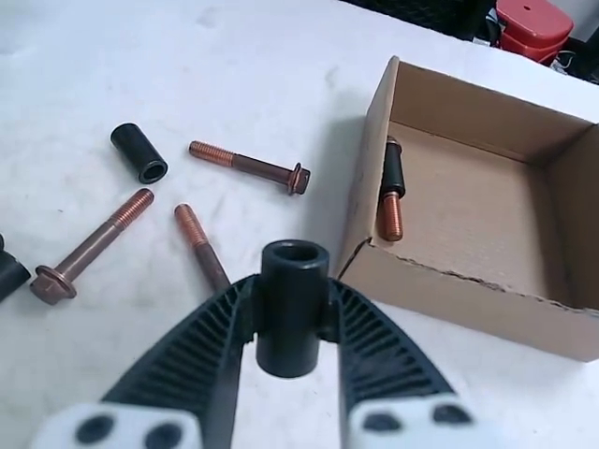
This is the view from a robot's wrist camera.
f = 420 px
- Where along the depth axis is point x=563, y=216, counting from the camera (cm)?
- ~29.1 centimeters
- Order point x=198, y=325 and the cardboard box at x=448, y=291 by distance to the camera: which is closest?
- Point x=198, y=325
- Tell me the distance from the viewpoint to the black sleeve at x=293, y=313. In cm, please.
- ~12.3 centimeters
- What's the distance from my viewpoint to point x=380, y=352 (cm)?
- ~9.8 centimeters
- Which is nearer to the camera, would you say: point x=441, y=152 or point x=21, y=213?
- Point x=21, y=213
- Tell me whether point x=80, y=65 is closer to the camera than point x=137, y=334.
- No
